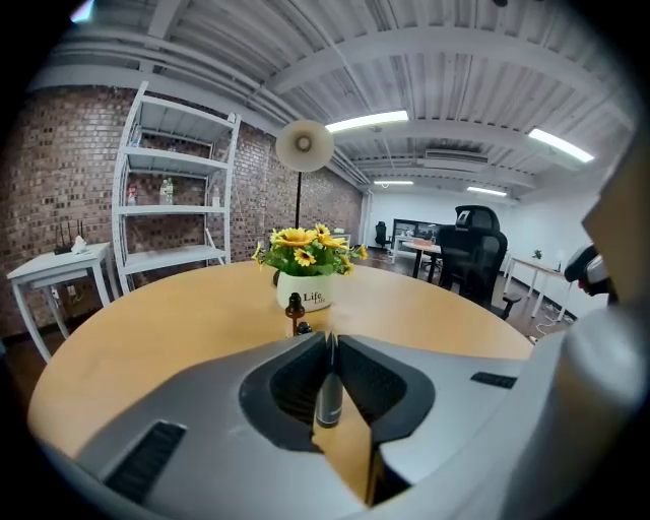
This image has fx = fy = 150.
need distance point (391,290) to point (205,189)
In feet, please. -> about 7.2 feet
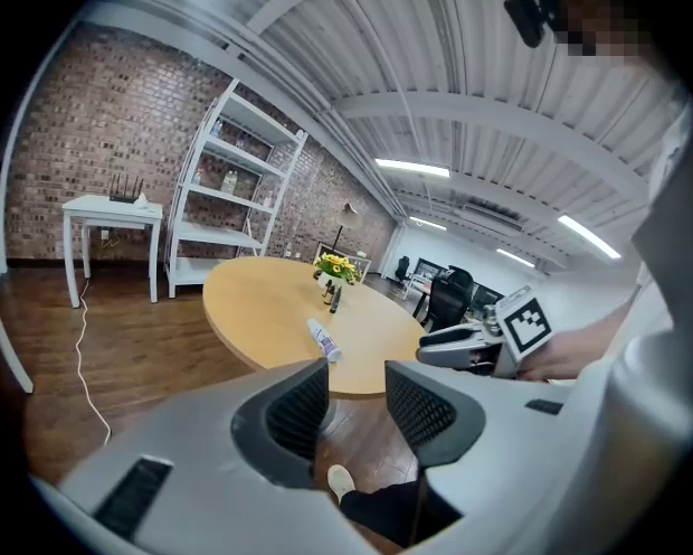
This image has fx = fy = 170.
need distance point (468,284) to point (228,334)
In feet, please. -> about 4.8 feet
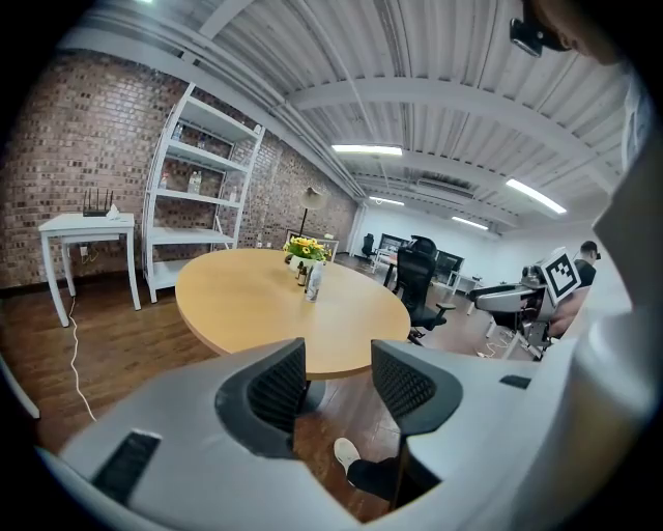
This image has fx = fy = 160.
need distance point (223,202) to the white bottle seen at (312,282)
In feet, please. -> about 5.3 feet
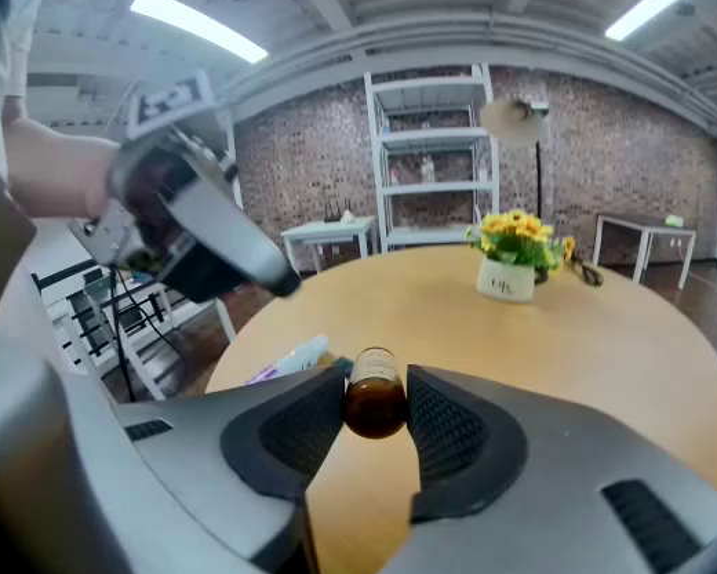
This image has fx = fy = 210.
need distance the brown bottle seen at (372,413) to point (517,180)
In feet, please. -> about 8.6 feet
